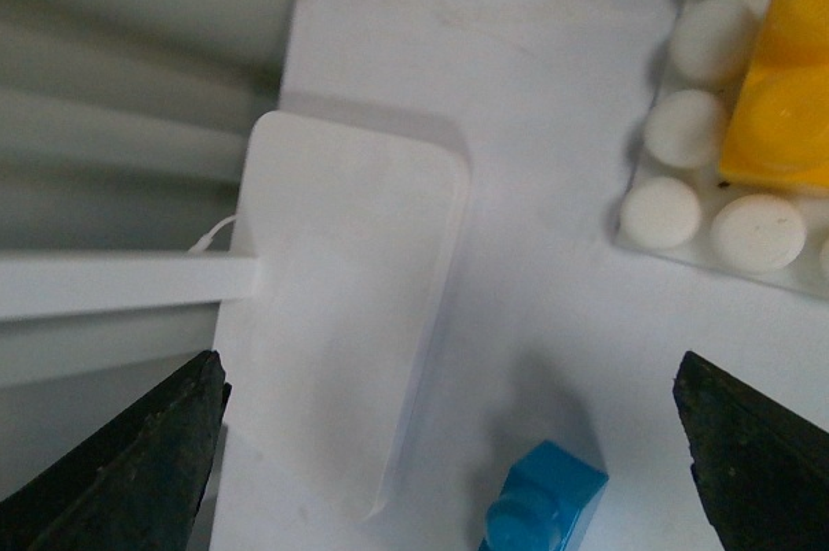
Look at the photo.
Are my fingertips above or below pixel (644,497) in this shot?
above

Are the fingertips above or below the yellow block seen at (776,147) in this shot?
below

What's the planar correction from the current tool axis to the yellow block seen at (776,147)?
right by 9.5 centimeters, then up by 2.2 centimeters

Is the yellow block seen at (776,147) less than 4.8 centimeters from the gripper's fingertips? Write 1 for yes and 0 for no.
0

